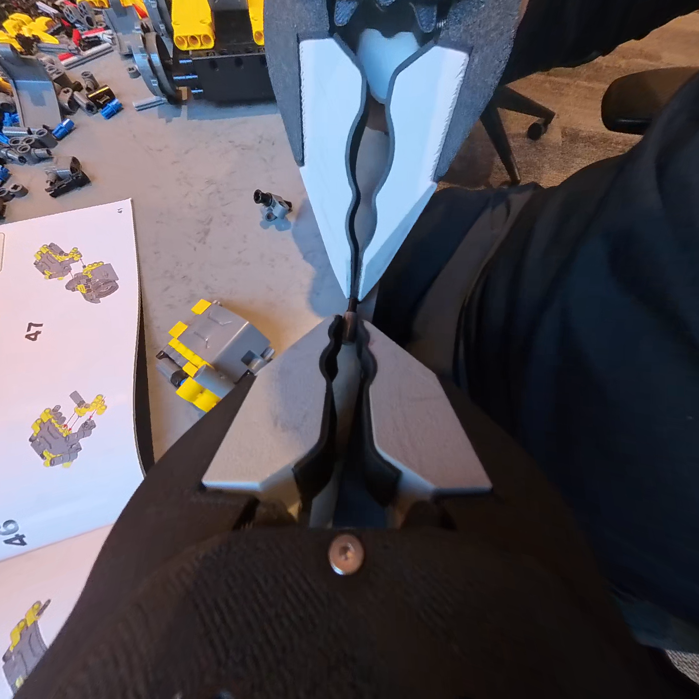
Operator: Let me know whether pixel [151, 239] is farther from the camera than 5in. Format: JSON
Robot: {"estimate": true}
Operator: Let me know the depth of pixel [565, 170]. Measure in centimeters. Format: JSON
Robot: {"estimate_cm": 113.9}
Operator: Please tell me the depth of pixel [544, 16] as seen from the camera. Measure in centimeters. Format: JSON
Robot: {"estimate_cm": 19.2}
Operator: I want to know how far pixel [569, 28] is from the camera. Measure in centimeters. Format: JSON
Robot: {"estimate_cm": 20.1}
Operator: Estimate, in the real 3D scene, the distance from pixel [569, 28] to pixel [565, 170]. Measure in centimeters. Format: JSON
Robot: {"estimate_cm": 125.7}
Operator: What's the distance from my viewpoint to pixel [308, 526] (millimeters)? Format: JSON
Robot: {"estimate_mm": 125}
